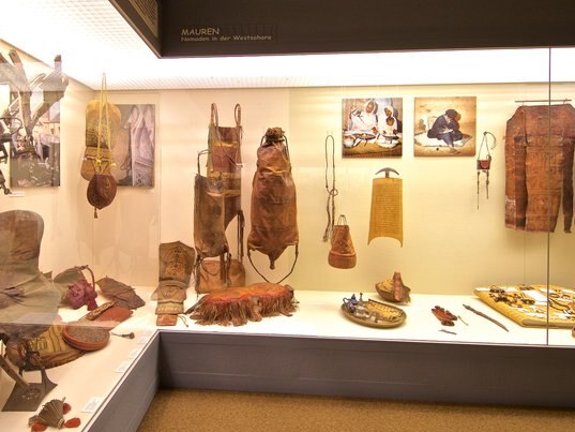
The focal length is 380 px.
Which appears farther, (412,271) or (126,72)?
(412,271)

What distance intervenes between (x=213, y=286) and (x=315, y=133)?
1511mm

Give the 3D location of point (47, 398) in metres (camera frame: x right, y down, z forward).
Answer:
(-1.06, 0.80, 1.52)

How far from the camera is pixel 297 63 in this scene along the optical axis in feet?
9.62

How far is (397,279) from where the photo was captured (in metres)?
3.29

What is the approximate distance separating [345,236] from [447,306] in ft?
3.16

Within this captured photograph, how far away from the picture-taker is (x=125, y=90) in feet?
8.30

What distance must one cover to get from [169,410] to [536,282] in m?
2.98

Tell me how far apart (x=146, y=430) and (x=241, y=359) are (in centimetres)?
73

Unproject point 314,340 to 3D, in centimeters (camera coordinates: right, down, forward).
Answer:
(14, 83, 261)

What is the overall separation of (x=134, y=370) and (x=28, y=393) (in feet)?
2.05

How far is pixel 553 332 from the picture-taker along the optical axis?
288 cm

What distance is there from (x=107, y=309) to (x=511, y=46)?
3270mm

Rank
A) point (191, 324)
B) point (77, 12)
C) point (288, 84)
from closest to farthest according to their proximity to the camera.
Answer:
1. point (77, 12)
2. point (191, 324)
3. point (288, 84)

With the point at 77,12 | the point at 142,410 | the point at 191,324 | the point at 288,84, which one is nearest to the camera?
the point at 77,12

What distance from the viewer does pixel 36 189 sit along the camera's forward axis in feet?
5.49

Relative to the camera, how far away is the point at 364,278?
347 cm

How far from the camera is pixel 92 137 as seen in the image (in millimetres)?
2112

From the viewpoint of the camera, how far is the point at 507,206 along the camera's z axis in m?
3.41

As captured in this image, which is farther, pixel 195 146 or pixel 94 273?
pixel 195 146

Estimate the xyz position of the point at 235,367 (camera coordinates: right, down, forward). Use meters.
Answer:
(-0.40, 1.04, 2.60)

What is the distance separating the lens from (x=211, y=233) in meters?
2.94

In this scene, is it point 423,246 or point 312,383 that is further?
point 423,246
